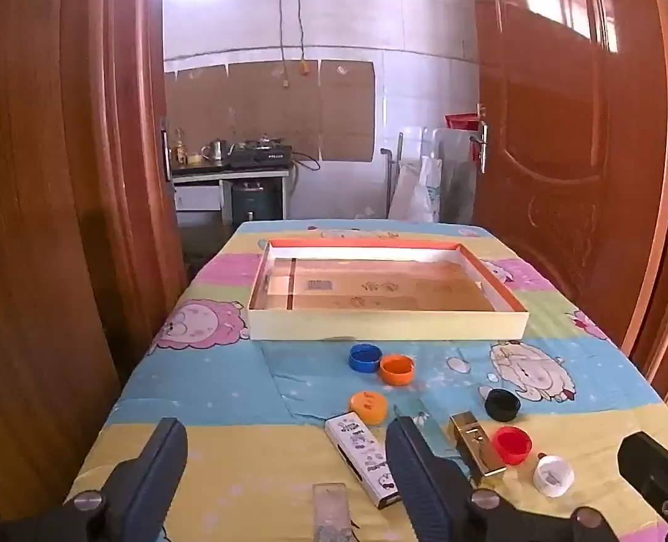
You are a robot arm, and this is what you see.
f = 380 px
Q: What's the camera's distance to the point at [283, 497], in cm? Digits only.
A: 19.7
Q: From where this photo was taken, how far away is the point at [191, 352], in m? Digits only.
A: 0.334
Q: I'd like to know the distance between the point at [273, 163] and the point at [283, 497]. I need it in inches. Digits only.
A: 70.3
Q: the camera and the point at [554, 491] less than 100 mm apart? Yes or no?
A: no
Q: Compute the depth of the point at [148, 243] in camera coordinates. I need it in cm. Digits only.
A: 38.8
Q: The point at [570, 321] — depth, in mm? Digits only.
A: 423
